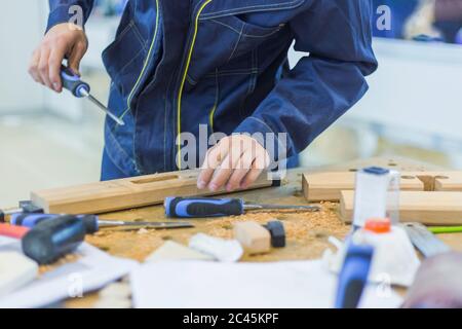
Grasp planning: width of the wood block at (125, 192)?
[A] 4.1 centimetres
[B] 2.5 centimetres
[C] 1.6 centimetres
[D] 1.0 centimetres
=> A
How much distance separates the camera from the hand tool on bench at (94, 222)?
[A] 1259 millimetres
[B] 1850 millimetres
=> A
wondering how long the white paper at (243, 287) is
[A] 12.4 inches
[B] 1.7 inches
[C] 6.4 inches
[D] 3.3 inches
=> A
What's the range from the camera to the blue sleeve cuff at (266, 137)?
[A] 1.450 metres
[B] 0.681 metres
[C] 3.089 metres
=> A
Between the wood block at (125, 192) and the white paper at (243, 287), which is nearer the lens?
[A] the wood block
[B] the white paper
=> B
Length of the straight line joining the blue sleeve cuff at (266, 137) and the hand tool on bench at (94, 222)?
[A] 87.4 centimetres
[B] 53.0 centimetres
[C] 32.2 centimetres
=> C
